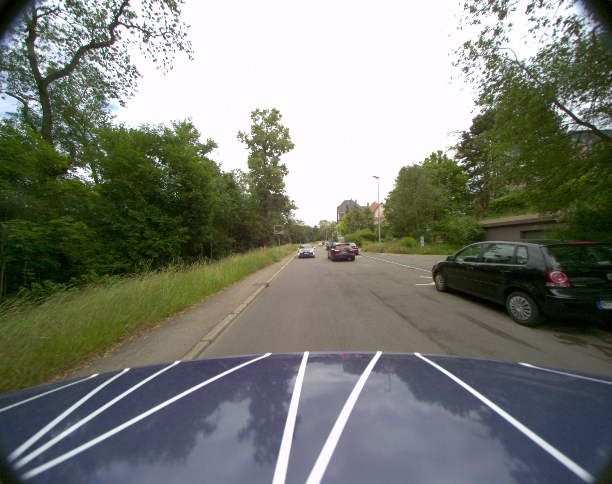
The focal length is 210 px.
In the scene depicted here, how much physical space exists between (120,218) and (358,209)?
168ft

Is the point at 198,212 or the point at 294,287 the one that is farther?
the point at 198,212

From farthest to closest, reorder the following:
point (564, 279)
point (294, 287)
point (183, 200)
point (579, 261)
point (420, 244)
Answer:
point (420, 244), point (183, 200), point (294, 287), point (579, 261), point (564, 279)

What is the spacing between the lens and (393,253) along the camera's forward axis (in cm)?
2067

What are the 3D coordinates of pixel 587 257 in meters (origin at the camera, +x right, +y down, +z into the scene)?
(4.88, 0.22, 3.74)

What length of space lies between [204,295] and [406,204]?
23.3m

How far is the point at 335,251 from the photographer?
1652 centimetres

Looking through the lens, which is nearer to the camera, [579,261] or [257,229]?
[579,261]

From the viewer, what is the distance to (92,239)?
1492 cm

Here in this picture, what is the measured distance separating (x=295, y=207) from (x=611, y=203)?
63058 mm

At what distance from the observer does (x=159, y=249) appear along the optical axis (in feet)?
49.0

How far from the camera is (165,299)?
4.97 metres

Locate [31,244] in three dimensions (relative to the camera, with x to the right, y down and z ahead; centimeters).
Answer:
(-922, 0, 718)

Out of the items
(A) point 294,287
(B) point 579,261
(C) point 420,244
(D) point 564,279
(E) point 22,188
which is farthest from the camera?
(C) point 420,244

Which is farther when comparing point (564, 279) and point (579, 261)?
point (579, 261)

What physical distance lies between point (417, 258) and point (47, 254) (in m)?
23.8

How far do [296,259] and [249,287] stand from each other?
42.3 ft

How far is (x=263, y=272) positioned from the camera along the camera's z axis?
1244 centimetres

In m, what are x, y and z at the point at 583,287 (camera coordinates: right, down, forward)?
(3.97, 0.62, 3.09)

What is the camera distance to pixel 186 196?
15.6 m

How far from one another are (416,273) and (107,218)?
58.8 feet

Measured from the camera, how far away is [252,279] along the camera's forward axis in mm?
10197

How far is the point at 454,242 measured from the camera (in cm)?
2057
